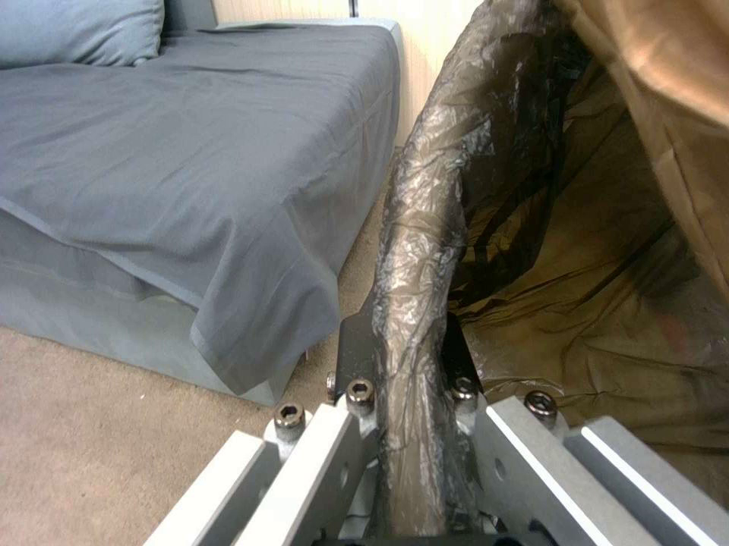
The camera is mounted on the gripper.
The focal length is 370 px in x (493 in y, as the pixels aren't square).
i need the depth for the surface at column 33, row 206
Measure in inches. The surface at column 33, row 206 appears at a camera distance of 17.4 in.
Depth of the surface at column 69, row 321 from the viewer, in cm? The surface at column 69, row 321 is at a depth of 62.6 cm.
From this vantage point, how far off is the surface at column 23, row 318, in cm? The camera sees the surface at column 23, row 318 at a depth of 68.3 cm.
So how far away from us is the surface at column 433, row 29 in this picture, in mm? The depth of the surface at column 433, row 29 is 928 mm.
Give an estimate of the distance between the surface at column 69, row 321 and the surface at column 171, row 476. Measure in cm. The surface at column 69, row 321 and the surface at column 171, row 476 are 30.0 cm apart.
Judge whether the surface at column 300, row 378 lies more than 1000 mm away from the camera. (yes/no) No
